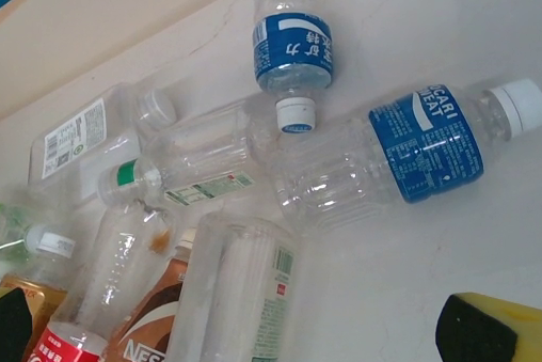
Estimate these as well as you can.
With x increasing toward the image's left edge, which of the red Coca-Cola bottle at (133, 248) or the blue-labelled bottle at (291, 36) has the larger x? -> The red Coca-Cola bottle.
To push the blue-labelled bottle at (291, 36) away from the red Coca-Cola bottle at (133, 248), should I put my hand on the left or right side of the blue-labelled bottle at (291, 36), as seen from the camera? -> Left.
